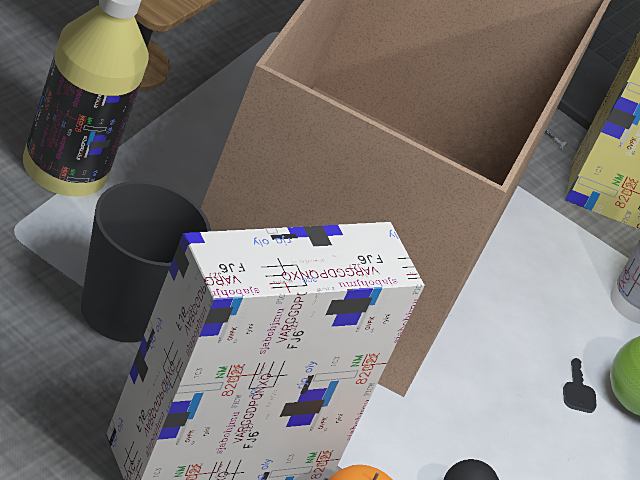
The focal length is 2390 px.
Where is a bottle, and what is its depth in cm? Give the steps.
Location: (87, 100)
Opposite edges: (46, 80), (132, 107)
Apparent size = √((132 − 46)² + (107 − 80)²) = 90 px
True size ≈ 6.9 cm
Distance = focal length × true size / apparent size = 2390 × 6.9 / 90 = 183.2 cm
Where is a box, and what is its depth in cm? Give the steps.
Location: (263, 352)
Opposite edges: (138, 351), (392, 351)
Apparent size = 392 − 138 = 254 px
True size ≈ 17.5 cm
Distance = focal length × true size / apparent size = 2390 × 17.5 / 254 = 164.7 cm
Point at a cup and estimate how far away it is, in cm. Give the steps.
Location: (124, 275)
Opposite edges: (87, 321), (171, 188)
Apparent size = √((171 − 87)² + (321 − 188)²) = 157 px
True size ≈ 11.7 cm
Distance = focal length × true size / apparent size = 2390 × 11.7 / 157 = 178.1 cm
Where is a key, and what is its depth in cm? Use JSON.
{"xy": [579, 391], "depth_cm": 189.7}
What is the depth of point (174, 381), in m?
1.603
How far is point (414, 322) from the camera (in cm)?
179.0
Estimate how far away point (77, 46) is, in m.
1.799
